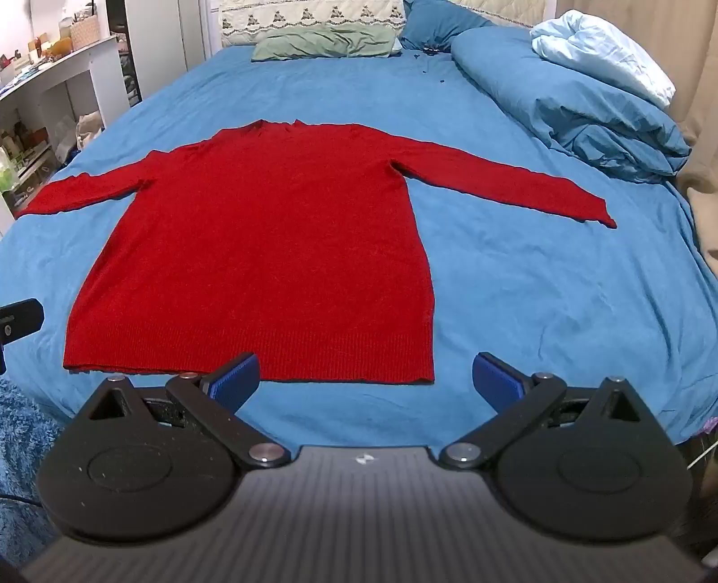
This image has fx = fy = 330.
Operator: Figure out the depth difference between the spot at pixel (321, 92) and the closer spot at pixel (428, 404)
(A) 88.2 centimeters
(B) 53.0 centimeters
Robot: B
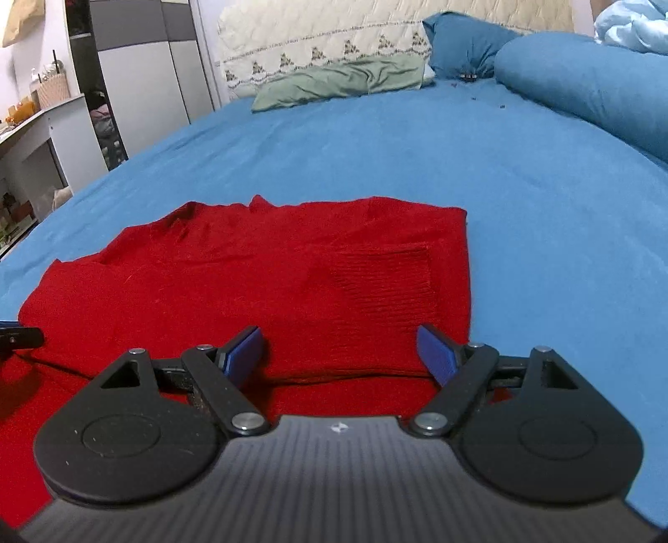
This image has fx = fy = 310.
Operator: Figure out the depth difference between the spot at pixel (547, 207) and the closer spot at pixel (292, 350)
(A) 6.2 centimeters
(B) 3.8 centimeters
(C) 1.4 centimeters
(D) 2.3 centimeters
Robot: A
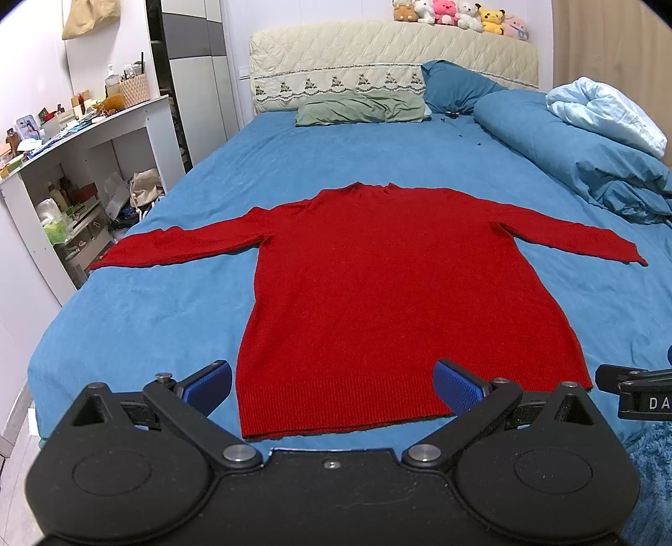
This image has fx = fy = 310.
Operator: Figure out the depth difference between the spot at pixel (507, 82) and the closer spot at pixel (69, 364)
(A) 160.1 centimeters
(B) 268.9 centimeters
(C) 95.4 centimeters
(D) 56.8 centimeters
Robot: C
